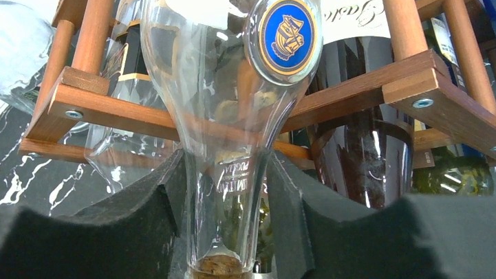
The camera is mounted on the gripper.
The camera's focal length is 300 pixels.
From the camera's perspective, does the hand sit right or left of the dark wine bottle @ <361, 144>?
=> left
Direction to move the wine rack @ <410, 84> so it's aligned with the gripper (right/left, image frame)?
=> left
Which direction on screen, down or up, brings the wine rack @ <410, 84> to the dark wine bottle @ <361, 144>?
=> down
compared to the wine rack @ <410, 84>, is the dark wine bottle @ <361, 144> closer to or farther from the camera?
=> farther
